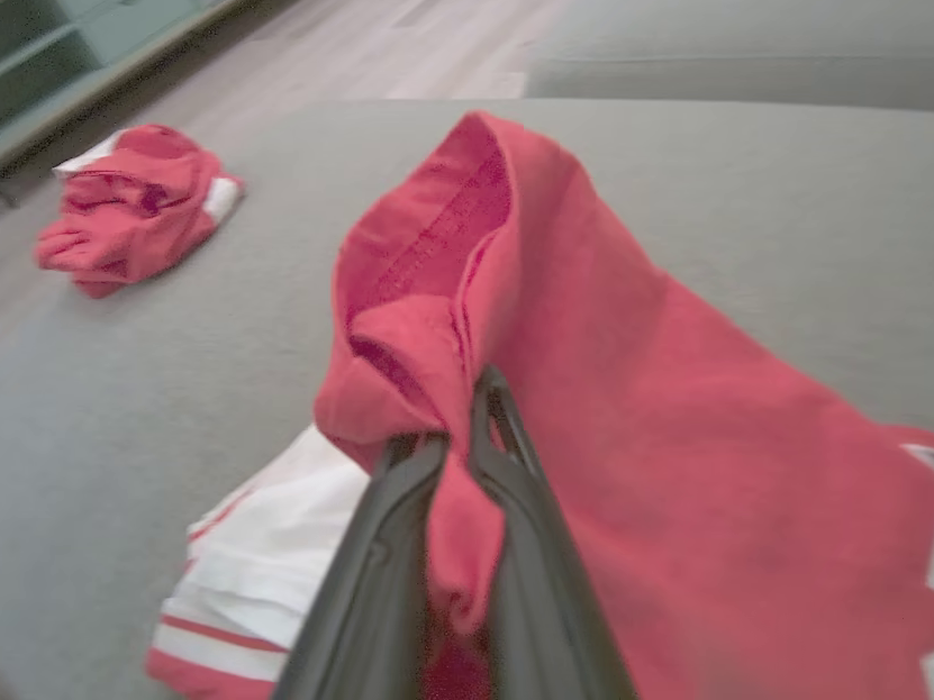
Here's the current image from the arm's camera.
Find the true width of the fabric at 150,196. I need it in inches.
5.6
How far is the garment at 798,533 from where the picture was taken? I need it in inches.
5.9
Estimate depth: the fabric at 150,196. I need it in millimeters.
397
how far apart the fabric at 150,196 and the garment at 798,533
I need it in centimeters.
42.9
